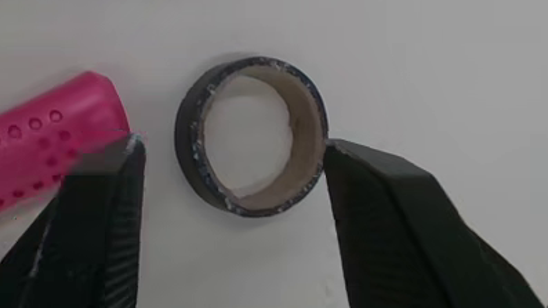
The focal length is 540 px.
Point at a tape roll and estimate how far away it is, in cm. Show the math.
Pixel: (308, 122)
Edges: (251, 58), (251, 216)
Size in the image = 216 − 58 = 158 px
Real size ≈ 4.0 cm
Distance = focal length × real size ÷ size in the image = 540 × 4.0 ÷ 158 = 13.7 cm
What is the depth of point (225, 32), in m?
0.146
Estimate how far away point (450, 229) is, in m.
0.067
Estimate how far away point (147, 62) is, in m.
0.139
